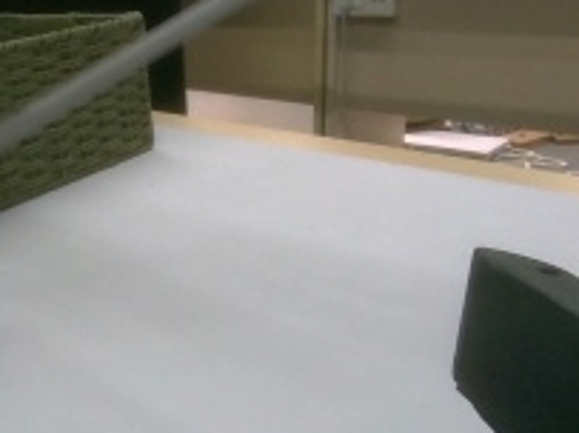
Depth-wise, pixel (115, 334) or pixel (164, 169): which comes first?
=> Pixel (115, 334), I think.
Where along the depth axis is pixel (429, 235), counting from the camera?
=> It's roughly 0.40 metres from the lens.
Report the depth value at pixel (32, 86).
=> It's roughly 0.43 metres from the lens.
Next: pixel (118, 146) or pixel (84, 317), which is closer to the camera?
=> Pretty sure it's pixel (84, 317).
